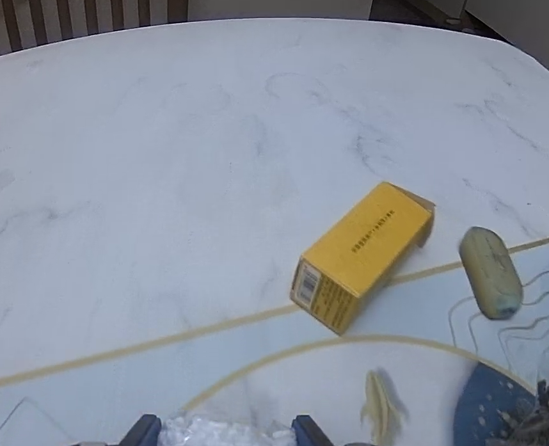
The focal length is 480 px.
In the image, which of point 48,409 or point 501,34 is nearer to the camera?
point 48,409

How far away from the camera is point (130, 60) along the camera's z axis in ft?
1.13

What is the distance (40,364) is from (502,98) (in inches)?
16.15

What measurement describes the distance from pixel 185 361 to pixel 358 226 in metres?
0.09

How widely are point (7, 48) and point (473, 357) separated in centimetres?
95.8

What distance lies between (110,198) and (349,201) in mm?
129

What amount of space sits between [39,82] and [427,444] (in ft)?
1.12

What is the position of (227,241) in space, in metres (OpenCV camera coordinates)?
(-0.023, 0.009, 0.233)

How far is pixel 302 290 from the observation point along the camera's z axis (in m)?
0.20

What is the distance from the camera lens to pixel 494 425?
7.23 inches

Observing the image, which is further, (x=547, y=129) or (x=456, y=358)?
(x=547, y=129)

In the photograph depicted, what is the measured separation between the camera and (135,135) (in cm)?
28.1

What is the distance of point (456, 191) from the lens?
0.936 ft

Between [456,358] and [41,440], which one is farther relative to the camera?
[456,358]

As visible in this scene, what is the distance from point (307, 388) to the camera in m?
0.19

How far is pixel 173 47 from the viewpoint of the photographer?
14.29 inches

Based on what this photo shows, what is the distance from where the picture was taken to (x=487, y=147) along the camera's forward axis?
32.7cm

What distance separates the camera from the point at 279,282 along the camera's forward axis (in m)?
0.22

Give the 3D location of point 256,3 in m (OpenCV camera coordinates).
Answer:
(-0.031, -0.542, 1.082)

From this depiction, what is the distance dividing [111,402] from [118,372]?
13mm

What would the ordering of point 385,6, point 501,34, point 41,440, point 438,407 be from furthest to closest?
point 385,6 > point 501,34 > point 438,407 > point 41,440

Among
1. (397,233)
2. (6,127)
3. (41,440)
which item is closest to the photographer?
(41,440)

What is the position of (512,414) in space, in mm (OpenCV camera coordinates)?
(112, 82, 188)
